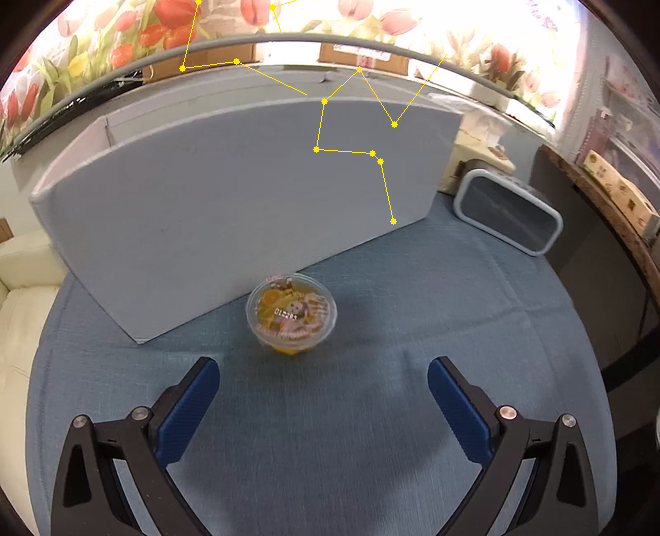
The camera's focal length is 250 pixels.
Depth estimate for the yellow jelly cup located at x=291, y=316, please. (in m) 0.128
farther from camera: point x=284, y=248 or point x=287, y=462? point x=284, y=248
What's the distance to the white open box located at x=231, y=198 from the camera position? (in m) 0.109
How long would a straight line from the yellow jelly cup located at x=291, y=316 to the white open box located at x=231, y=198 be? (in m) 0.066
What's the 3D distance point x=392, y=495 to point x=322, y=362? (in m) 0.090
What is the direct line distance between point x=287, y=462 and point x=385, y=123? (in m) 0.197
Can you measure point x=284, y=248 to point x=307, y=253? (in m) 0.022
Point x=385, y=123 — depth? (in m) 0.126
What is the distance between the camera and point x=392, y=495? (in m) 0.097
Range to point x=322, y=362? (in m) 0.145
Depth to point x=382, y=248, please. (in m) 0.211
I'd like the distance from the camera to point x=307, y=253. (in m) 0.176
